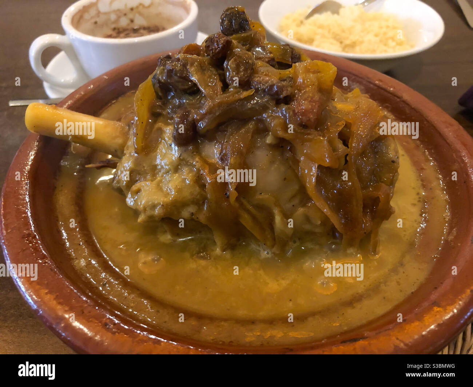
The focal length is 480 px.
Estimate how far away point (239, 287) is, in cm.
23.0
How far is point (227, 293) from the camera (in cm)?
22.8
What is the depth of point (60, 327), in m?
0.201
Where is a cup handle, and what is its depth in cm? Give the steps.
Position in the image: (70, 54)
Opposite edges: (35, 39), (80, 85)
Size in the image = √((80 - 35)² + (85 - 39)²) = 64 px
True size ≈ 4.7 cm
Distance from the camera = focal length · true size / size in the image = 480 · 4.7 / 64 = 35.2 cm
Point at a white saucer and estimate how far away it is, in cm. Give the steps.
Position in the image: (68, 69)
Opposite edges: (42, 83), (206, 34)
Size in the image = √((206 - 42)² + (83 - 34)²) = 171 px
True size ≈ 13.8 cm
Distance from the camera = focal length · true size / size in the image = 480 · 13.8 / 171 = 38.7 cm
